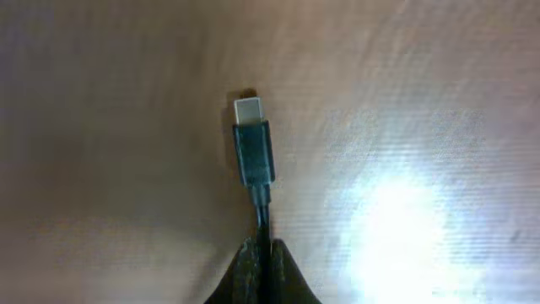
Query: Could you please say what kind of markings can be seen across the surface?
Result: Faint, blurry streaks.
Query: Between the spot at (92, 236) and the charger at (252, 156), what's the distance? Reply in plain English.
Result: Somewhere around 2.6 in.
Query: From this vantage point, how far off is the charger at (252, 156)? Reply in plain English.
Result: It's roughly 3.2 in from the lens.
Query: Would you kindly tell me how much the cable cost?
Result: Sorry, the photo can't show that.
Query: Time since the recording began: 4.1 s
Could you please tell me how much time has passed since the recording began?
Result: 4.1 seconds have passed since the recording began.
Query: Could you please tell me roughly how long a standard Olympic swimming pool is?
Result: A standard Olympic swimming pool is 50 metres long.
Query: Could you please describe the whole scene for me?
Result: A dark cable with a metal-tipped plug lies on a brownish, slightly shiny surface. A dark pointed shape, probably the gripper, reaches in from the bottom edge. A bright glare shines on the right, and the picture is rather blurry.
